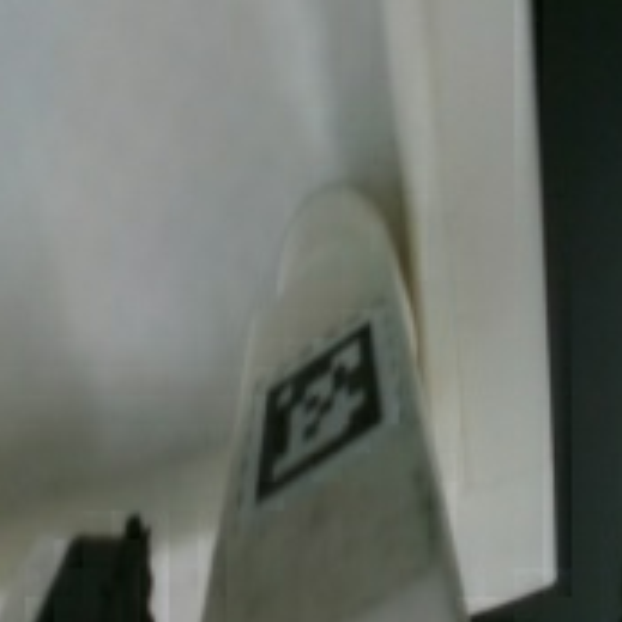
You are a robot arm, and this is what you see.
how far is the spot at x=23, y=375 from the spot at x=415, y=159 in real life
10.9 cm
Where along the depth axis is the spot at x=415, y=159, counting from the camera?
11.9 cm
How far away from the viewer does the spot at x=318, y=300 sit?
11.3 cm
Which one is deeper in the image, the spot at x=131, y=285 or the spot at x=483, y=231?
The spot at x=131, y=285
Camera-to-spot at x=174, y=246 range?
15.0 cm
Estimate the distance that separates the spot at x=131, y=285 and the spot at x=163, y=408.
2.1 cm
I'd like the distance from the camera to the spot at x=23, y=375.
15.7 cm
